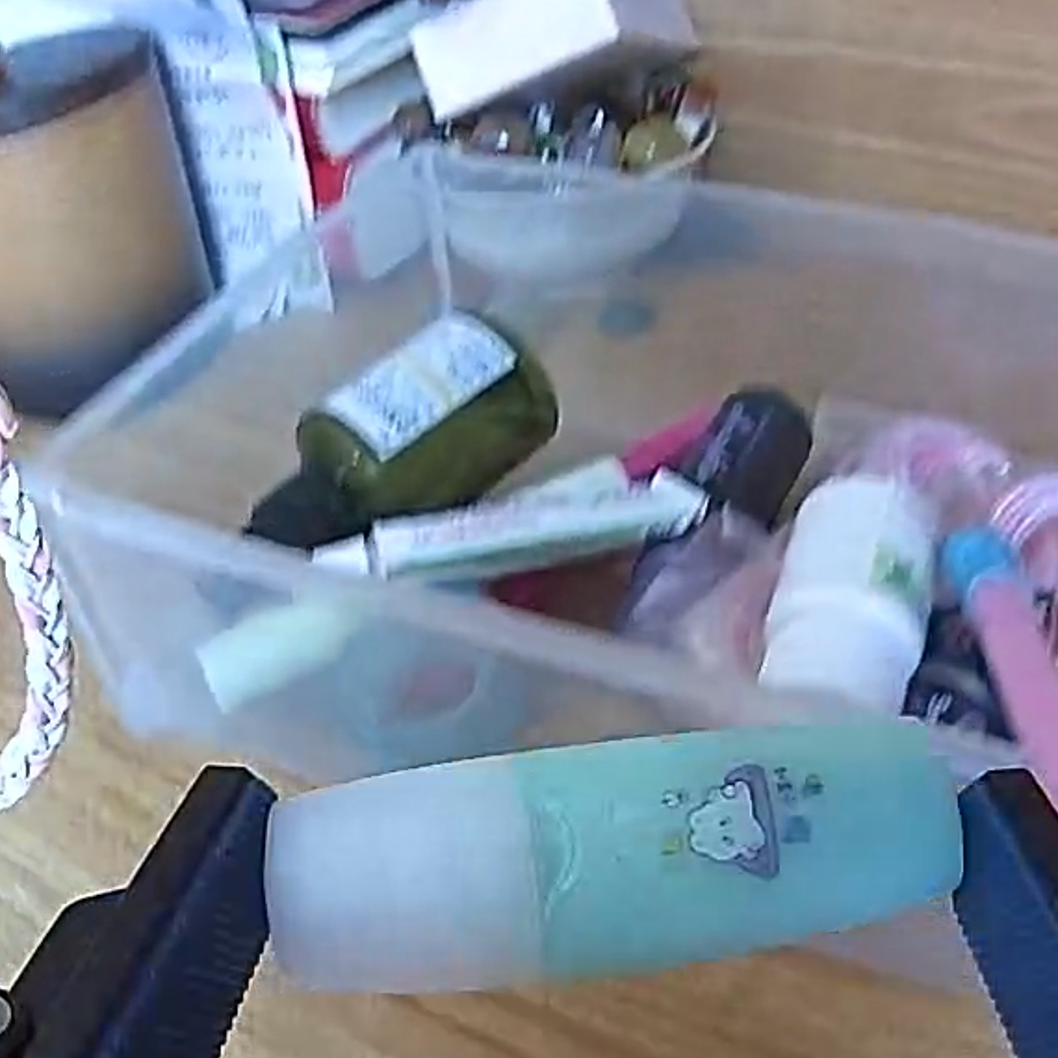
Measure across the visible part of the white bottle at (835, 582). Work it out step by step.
Real size ≈ 2.7 cm
Edges: (783, 570), (929, 604)
Apparent size = √((929 − 783)² + (604 − 570)²) = 150 px
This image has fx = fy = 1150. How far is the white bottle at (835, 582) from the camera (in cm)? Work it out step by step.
Distance = focal length × real size ÷ apparent size = 1150 × 2.7 ÷ 150 = 20.7 cm
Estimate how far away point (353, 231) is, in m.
0.29
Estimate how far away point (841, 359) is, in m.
0.30
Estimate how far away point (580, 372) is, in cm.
34.0
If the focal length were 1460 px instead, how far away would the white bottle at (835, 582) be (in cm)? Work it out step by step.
Distance = focal length × real size ÷ apparent size = 1460 × 2.7 ÷ 150 = 26.3 cm
